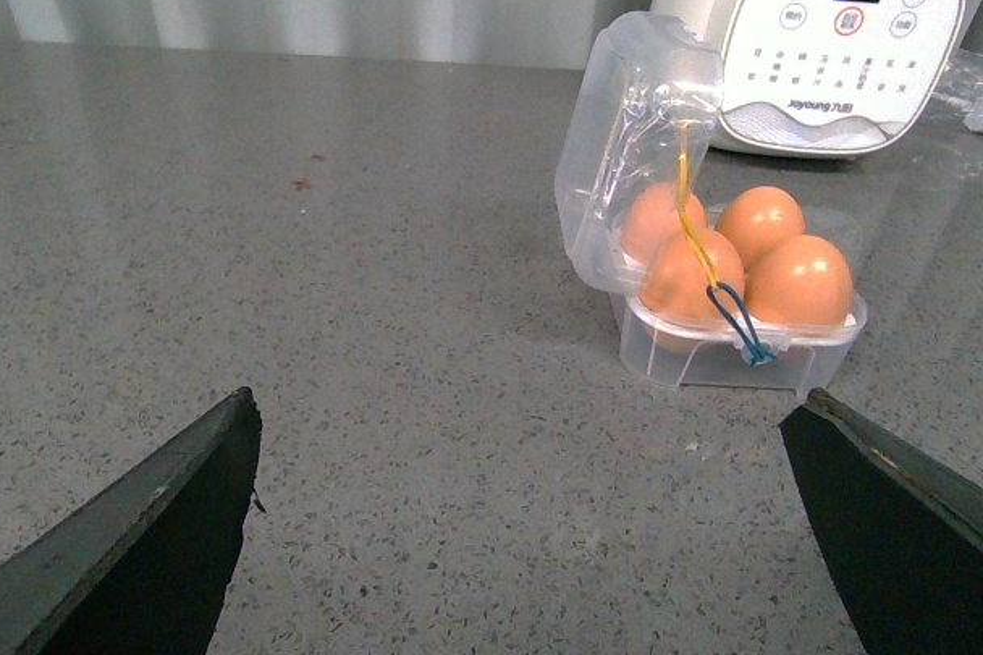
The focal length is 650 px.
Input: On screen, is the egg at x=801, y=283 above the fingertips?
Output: Yes.
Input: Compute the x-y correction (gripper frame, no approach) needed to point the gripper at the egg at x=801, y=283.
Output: You'd move 0.124 m to the right and 0.060 m down.
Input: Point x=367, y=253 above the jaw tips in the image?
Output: Yes.
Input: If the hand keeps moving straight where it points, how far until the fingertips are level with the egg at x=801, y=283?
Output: 0.141 m along the approach axis.
